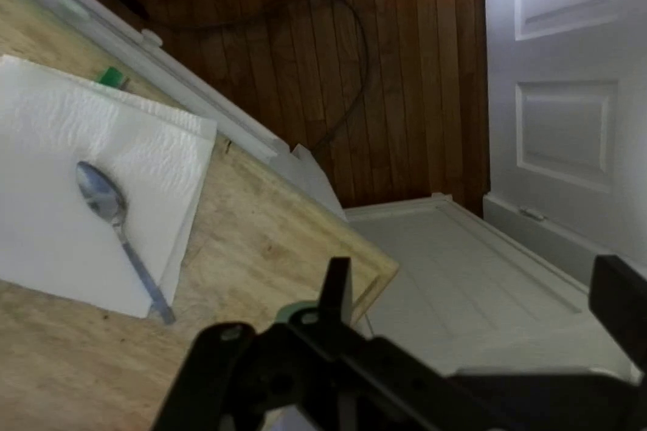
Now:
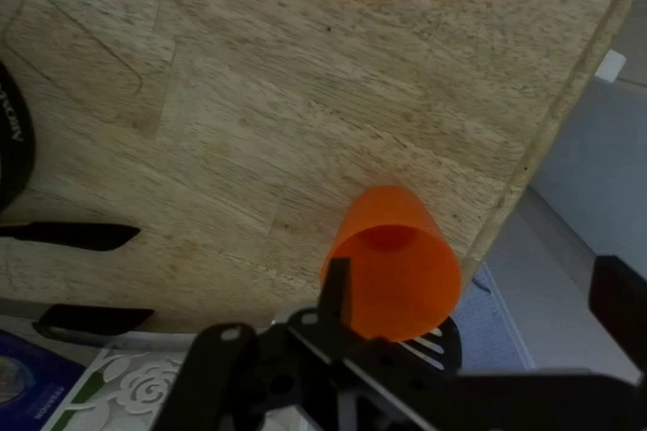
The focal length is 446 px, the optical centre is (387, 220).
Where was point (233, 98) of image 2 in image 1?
[36, 371]
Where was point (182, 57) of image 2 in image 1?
[1, 342]
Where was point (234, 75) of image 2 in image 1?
[41, 357]
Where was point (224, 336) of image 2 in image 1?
on the gripper
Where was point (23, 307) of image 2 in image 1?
out of view
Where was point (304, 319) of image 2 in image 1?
on the gripper
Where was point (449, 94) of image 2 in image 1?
hidden
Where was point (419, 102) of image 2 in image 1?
hidden
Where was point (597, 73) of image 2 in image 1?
hidden
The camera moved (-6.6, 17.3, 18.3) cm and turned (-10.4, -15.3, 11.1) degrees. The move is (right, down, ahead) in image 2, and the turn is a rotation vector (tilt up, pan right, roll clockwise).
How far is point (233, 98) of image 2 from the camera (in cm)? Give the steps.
In image 1: (36, 371)
Lens distortion: small
With the camera's turn undone = (36, 371) rotated by (10.4, 15.3, -11.1) degrees = (230, 313)
Disparity in y = 313 - 98 = 215 px
Pixels from centre = 313 - 220 = 93 px
Depth = (focal length × move down - pixels from centre × move ahead) / disparity = (446 × 17.3 - 93 × 18.3) / 215 = (7715.8 - 1701.9) / 215 = 6013.9 / 215 = 28.0 cm
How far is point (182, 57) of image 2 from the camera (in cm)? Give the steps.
In image 1: (1, 342)
Lens distortion: small
With the camera's turn undone = (1, 342) rotated by (10.4, 15.3, -11.1) degrees = (200, 294)
Disparity in y = 294 - 57 = 237 px
Pixels from centre = 294 - 220 = 74 px
Depth = (focal length × move down - pixels from centre × move ahead) / disparity = (446 × 17.3 - 74 × 18.3) / 237 = (7715.8 - 1354.2) / 237 = 6361.6 / 237 = 26.8 cm
